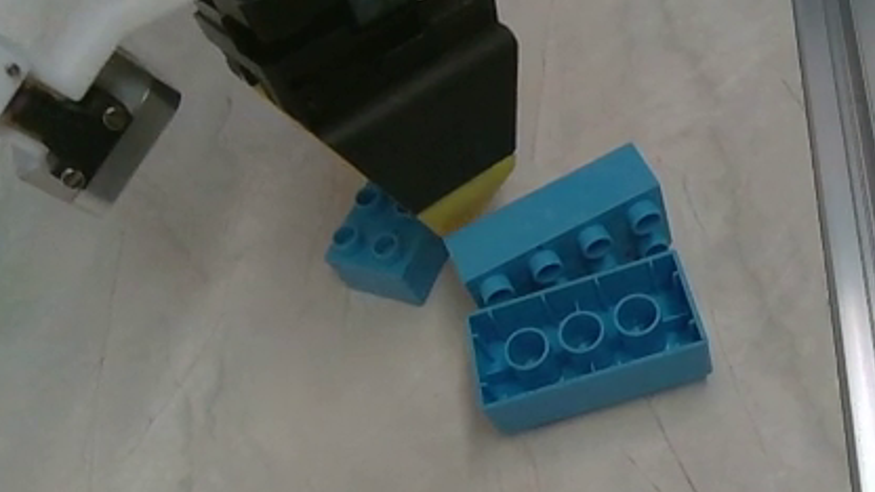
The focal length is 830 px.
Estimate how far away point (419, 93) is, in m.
0.215
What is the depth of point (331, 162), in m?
0.323
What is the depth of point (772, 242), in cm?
25.3
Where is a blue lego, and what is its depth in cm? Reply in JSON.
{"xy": [596, 219], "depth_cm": 24.0}
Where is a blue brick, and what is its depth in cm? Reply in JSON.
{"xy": [385, 255], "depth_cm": 26.4}
